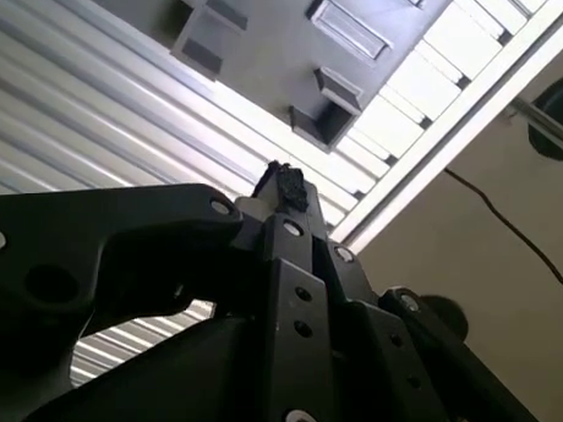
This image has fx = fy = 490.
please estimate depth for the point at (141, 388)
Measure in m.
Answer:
About 0.065 m.
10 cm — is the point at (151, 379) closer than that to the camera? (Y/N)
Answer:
Y.
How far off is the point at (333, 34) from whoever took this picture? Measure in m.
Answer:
About 0.321 m.
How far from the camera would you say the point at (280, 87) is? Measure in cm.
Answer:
About 34.9 cm.
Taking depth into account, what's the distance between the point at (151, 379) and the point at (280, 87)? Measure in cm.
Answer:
About 30.4 cm.
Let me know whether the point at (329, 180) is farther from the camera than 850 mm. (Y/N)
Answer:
N.
